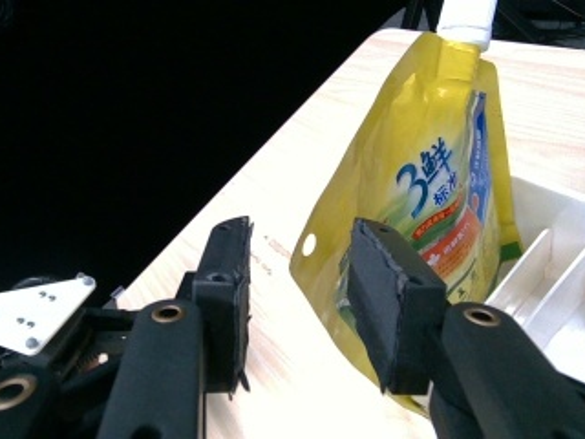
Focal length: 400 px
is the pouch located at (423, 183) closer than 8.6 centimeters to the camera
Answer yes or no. no
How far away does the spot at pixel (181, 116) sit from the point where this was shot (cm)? That's 99.7 centimeters.
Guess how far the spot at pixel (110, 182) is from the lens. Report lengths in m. Maybe 0.969 meters.
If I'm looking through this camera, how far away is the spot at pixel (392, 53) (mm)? I'd say 498 millimeters.
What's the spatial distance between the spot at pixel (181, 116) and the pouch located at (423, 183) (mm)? About 927 millimeters.
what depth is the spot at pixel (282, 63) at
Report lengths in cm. It's 111.0 centimeters away.
